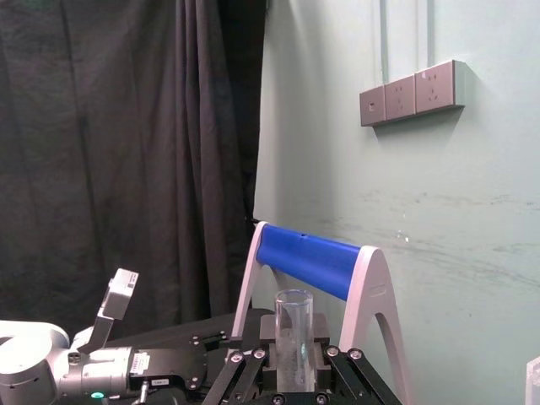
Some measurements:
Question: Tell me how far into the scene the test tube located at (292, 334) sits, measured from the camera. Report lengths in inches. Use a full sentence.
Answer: The test tube located at (292, 334) has a depth from the camera of 5.8 inches.

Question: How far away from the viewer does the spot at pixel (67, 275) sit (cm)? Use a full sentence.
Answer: The spot at pixel (67, 275) lies at roughly 117.3 centimetres from the camera.

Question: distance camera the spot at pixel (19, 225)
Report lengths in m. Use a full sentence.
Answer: Looking through the camera, the spot at pixel (19, 225) is about 1.103 metres away.

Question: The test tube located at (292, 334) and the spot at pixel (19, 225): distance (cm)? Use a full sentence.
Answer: The straight-line distance between the test tube located at (292, 334) and the spot at pixel (19, 225) is 128.4 centimetres.

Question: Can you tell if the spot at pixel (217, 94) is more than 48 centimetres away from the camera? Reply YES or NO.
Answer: YES

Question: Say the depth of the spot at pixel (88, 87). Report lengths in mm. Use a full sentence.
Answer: The spot at pixel (88, 87) is at a depth of 1128 millimetres.

